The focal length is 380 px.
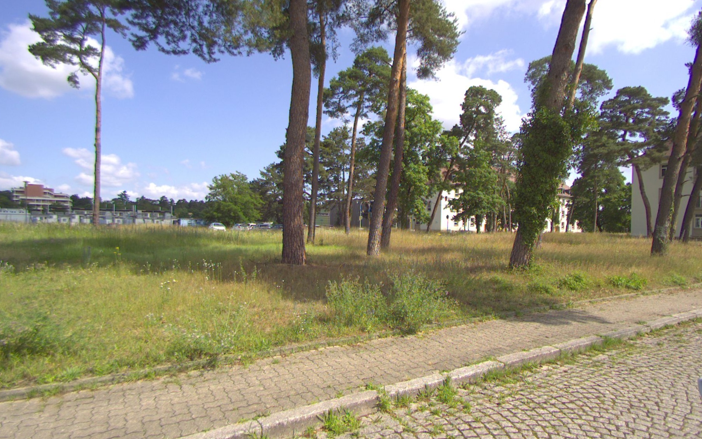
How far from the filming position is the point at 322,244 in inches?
809

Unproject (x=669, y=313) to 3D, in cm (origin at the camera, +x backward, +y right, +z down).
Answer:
(-713, 586, 167)

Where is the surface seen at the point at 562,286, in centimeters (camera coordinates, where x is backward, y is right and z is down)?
(-874, 479, 145)

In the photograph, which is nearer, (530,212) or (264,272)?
(264,272)

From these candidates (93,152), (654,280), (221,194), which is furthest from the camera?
(221,194)

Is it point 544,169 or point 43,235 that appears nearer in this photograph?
point 544,169

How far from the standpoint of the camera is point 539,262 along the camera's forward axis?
11.8m

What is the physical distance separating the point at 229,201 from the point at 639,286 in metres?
60.5

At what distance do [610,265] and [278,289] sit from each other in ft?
31.7

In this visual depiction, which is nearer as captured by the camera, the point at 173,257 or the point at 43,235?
the point at 173,257

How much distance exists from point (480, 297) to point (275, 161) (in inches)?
1736

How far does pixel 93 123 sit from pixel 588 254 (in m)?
38.6

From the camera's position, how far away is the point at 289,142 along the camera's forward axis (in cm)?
1090

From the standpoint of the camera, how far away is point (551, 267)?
11.0m

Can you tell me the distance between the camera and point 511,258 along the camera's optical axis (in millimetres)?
10261

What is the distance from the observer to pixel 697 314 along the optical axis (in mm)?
7402

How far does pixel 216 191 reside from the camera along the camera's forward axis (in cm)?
6986

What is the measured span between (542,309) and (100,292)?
808 cm

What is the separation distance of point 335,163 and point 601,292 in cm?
7318

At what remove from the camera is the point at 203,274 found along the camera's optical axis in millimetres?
9018

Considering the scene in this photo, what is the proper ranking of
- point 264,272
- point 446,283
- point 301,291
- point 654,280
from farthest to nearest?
point 654,280
point 264,272
point 446,283
point 301,291

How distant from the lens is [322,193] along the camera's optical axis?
250ft

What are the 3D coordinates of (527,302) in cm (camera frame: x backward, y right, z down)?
(-711, 326, 147)
